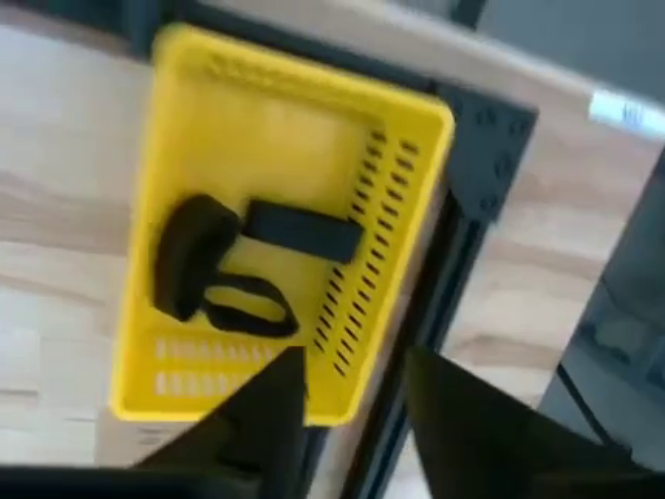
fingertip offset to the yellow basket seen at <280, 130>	0.024 m to the left, 0.039 m up and 0.149 m forward.
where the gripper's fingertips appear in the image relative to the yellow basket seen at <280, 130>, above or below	Below.
